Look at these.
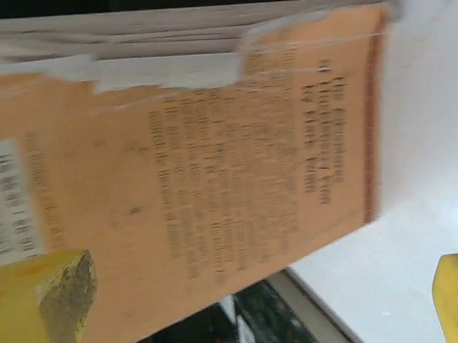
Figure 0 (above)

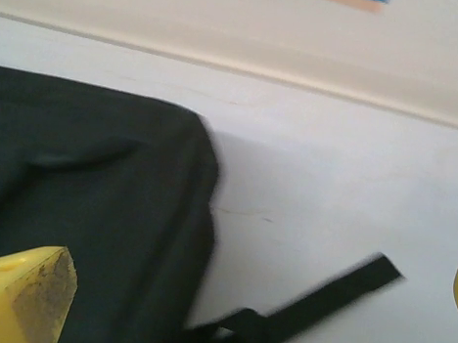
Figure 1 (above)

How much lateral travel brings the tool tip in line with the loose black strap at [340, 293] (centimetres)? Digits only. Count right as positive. 5.9
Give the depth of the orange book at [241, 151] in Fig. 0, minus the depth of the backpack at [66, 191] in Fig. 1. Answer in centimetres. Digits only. -7.6
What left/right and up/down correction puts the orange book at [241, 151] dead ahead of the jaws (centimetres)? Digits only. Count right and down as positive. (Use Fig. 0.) (-0.8, -0.4)
